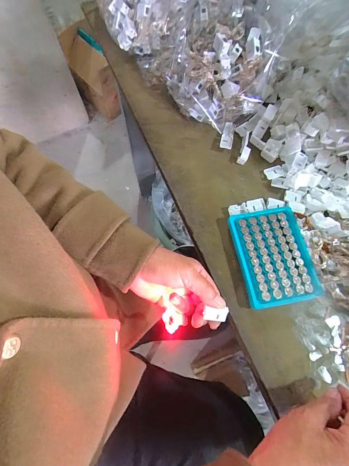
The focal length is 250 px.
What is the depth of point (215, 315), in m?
0.289
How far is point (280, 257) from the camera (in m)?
0.342
